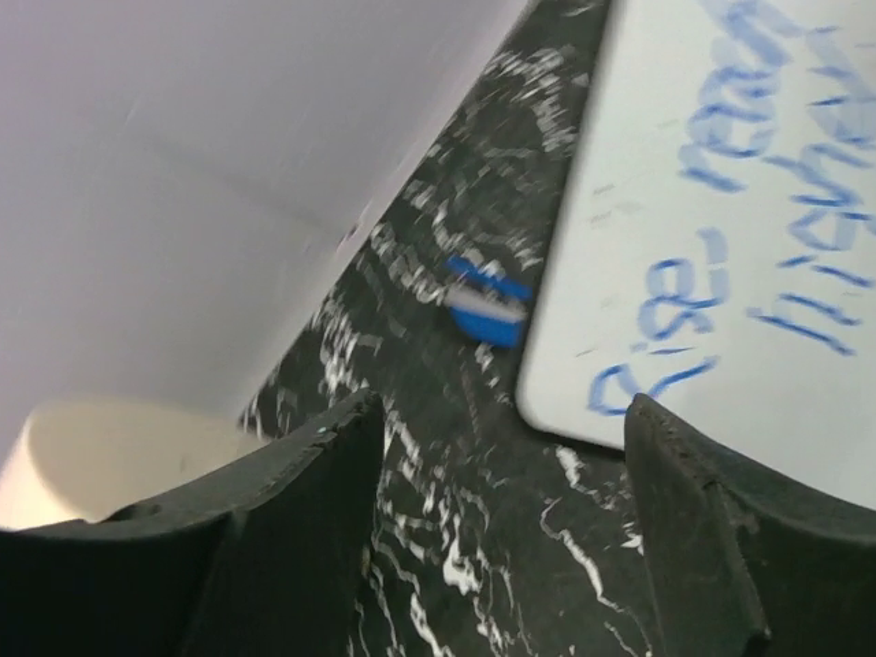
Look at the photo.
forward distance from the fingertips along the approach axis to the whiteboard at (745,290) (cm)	9.6
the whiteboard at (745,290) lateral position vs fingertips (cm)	10.4 right
